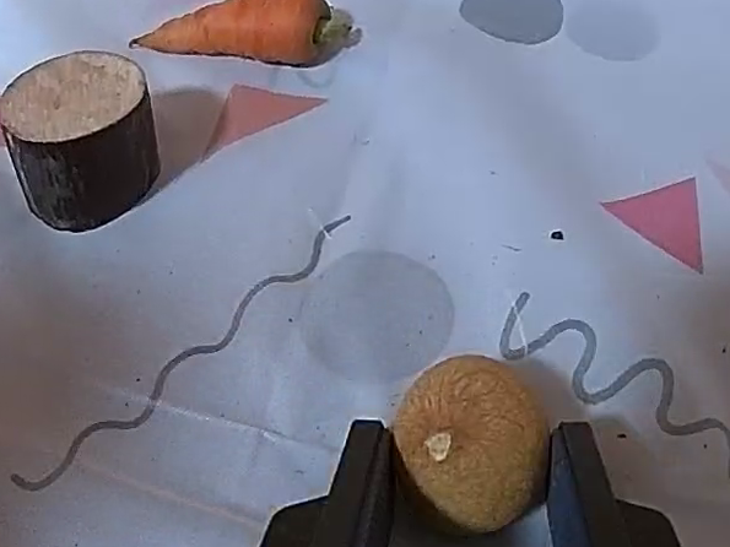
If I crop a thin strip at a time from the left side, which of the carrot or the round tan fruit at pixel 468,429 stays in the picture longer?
The round tan fruit
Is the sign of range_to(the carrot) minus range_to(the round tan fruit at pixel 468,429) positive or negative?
Positive
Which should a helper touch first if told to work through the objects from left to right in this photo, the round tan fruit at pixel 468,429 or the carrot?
The carrot
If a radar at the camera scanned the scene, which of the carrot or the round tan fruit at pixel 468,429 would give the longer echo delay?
The carrot
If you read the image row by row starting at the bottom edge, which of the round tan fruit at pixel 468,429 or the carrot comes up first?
The round tan fruit
